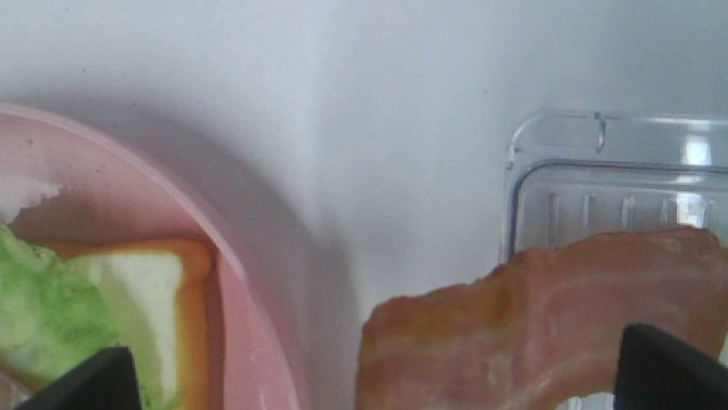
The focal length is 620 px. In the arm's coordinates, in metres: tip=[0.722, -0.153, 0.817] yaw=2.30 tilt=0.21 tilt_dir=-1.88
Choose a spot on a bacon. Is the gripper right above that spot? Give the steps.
Bacon: pixel (463, 365)
Going straight down, the gripper lands at: (366, 381)
Gap right in the picture ~ 0.020 m
Gap up in the picture ~ 0.003 m
Picture right, in the arm's axes = (cos(yaw), sin(yaw)) = (cos(2.30), sin(2.30)) = (-0.666, 0.746)
Picture up, in the arm's axes = (-sin(yaw), cos(yaw)) = (-0.746, -0.666)
Move = gap right * picture right + gap up * picture up = 0.020 * (-0.666, 0.746) + 0.003 * (-0.746, -0.666) = (-0.016, 0.013) m
New position = tip + move = (0.722, -0.153) + (-0.016, 0.013) = (0.706, -0.140) m
Distance to move = sqrt((-0.016)**2 + 0.013**2) = 0.021 m
Lined up (within 0.02 m)? 0.021 >= 0.02, so no
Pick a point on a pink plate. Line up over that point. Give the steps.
Pink plate: pixel (118, 196)
Going straight down, the gripper lands at: (366, 381)
Gap right in the picture ~ -0.088 m
Gap up in the picture ~ 0.021 m
Picture right, in the arm's axes = (cos(yaw), sin(yaw)) = (cos(2.30), sin(2.30)) = (-0.666, 0.746)
Picture up, in the arm's axes = (-sin(yaw), cos(yaw)) = (-0.746, -0.666)
Move = gap right * picture right + gap up * picture up = -0.088 * (-0.666, 0.746) + 0.021 * (-0.746, -0.666) = (0.043, -0.080) m
New position = tip + move = (0.722, -0.153) + (0.043, -0.080) = (0.765, -0.233) m
Distance to move = sqrt(0.043**2 + (-0.080)**2) = 0.091 m
Lined up before the move (within 0.02 m)? 0.091 >= 0.02, so no
